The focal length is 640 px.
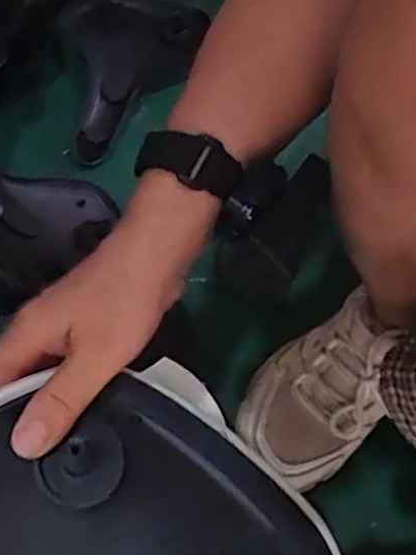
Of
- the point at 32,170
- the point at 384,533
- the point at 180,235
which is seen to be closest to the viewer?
the point at 180,235

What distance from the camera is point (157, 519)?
0.298 m

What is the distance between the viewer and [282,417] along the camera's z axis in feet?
1.747

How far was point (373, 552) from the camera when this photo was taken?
0.553 metres

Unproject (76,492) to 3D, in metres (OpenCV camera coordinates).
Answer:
(-0.059, 0.095, 0.288)

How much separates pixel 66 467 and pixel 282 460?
27.0 cm

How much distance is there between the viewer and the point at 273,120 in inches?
12.72

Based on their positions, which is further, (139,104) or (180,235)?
(139,104)

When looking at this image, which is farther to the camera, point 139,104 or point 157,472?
point 139,104

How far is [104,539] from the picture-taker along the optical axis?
290 millimetres

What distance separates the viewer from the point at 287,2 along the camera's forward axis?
315 mm

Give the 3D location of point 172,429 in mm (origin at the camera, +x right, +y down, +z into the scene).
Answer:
(-18, 73, 316)

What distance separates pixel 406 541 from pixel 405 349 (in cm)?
21.3

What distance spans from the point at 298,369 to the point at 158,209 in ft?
0.906

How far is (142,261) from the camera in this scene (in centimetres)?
30.3

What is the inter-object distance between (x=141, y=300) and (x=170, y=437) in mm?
68

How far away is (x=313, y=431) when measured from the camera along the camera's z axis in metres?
0.528

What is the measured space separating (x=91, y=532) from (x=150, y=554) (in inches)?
1.09

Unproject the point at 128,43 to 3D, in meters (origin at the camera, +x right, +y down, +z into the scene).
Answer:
(-0.093, -0.276, 0.734)

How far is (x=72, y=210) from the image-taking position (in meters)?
0.623

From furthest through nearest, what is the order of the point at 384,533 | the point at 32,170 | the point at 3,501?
the point at 32,170 → the point at 384,533 → the point at 3,501

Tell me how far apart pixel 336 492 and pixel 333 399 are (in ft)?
0.303
